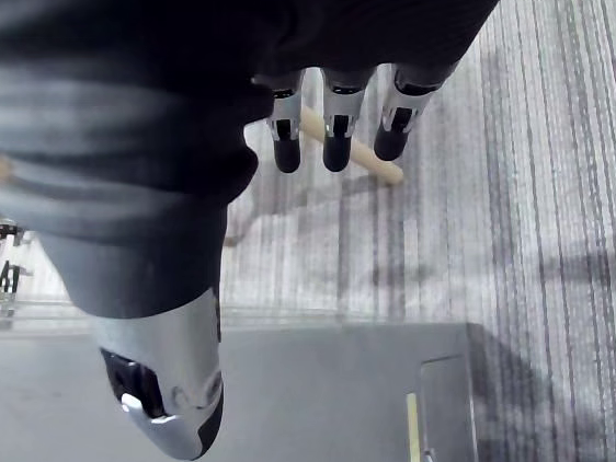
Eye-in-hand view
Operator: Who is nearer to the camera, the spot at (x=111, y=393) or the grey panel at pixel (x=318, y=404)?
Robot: spot at (x=111, y=393)
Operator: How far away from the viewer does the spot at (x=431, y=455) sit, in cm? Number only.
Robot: 27.8
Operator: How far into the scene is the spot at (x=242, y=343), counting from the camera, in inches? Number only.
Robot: 6.7
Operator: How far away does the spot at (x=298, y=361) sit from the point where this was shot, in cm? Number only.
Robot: 19.5
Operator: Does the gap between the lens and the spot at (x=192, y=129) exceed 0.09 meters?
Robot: No.
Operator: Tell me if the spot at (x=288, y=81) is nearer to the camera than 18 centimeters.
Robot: Yes.
